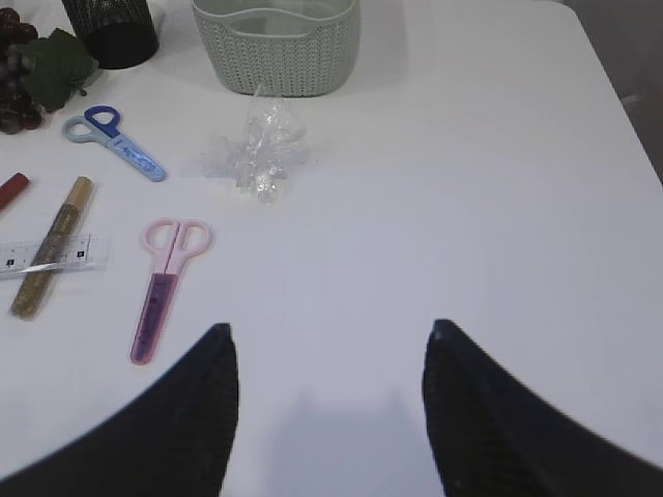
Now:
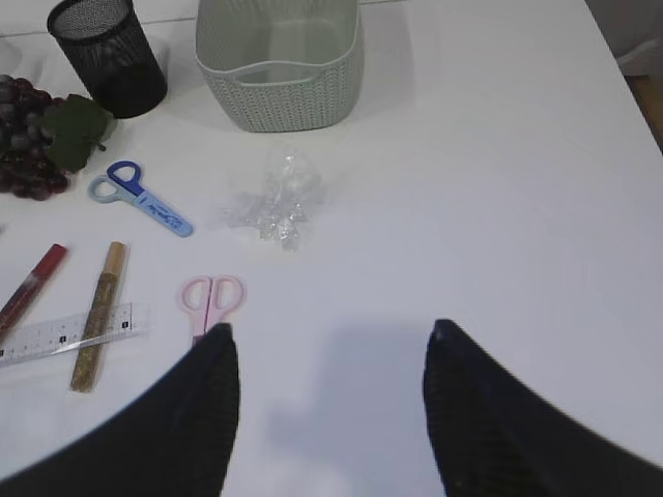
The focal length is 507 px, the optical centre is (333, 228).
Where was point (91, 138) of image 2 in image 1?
[73, 80]
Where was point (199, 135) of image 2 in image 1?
[185, 91]
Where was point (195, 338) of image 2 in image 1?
[154, 275]
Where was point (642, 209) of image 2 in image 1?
[625, 195]
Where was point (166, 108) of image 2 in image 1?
[154, 64]
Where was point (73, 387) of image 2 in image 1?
[13, 312]
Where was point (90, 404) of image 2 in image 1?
[30, 332]
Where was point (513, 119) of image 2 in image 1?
[502, 106]
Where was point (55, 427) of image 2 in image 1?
out of view
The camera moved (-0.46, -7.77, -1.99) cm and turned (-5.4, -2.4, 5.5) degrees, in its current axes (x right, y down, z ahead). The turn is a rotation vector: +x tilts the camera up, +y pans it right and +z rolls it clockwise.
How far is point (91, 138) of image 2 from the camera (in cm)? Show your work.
Match in image 1: (73, 80)
Lens distortion: small
Corrected for the turn = (73, 80) rotated by (5.4, 2.4, -5.5) degrees = (77, 56)
Disparity in y = 56 - 138 = -82 px
Pixels from centre = 56 - 228 = -172 px
Depth = (focal length * move down - pixels from centre * move ahead) / disparity = (507 * (-7.77) - (-172) * (-1.99)) / (-82) = (-3939.39 - 342.28) / (-82) = -4281.67 / (-82) = 52.2 cm
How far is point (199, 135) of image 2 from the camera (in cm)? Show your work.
Match in image 1: (185, 91)
Lens distortion: small
Corrected for the turn = (185, 91) rotated by (5.4, 2.4, -5.5) degrees = (189, 55)
Disparity in y = 55 - 135 = -80 px
Pixels from centre = 55 - 228 = -173 px
Depth = (focal length * move down - pixels from centre * move ahead) / disparity = (507 * (-7.77) - (-173) * (-1.99)) / (-80) = (-3939.39 - 344.27) / (-80) = -4283.66 / (-80) = 53.5 cm
